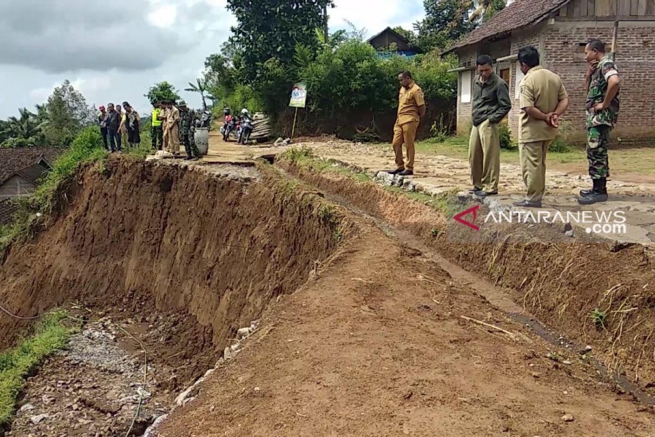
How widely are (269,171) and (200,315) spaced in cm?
346

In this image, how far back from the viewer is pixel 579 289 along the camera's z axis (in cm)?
505

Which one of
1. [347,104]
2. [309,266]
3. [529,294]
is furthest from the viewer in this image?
[347,104]

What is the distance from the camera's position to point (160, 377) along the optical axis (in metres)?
10.4

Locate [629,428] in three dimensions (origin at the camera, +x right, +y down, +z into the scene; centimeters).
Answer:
(169, 118, 336)

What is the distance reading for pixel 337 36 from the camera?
81.8 ft

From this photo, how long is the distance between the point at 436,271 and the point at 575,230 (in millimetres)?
1451

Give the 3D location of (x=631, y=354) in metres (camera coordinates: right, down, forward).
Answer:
(2.20, 0.98, 4.33)

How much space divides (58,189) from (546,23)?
14219 millimetres

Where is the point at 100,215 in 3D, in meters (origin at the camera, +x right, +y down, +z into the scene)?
(-6.19, -0.08, 16.33)

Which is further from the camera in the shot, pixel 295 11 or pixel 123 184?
pixel 295 11

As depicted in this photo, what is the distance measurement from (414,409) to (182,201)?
11477 mm

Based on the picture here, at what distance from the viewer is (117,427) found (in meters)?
7.78

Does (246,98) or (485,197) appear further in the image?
(246,98)

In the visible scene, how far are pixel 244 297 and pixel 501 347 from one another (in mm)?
6452

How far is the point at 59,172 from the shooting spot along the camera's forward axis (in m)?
17.8

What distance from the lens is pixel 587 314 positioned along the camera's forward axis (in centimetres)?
487

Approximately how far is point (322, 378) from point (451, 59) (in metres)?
22.6

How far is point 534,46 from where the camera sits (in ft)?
51.9

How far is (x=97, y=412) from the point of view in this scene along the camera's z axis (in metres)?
8.77

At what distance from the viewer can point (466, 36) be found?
20.8 metres

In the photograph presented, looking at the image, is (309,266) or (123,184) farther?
(123,184)

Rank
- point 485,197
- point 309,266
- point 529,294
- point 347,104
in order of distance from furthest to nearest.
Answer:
1. point 347,104
2. point 309,266
3. point 485,197
4. point 529,294
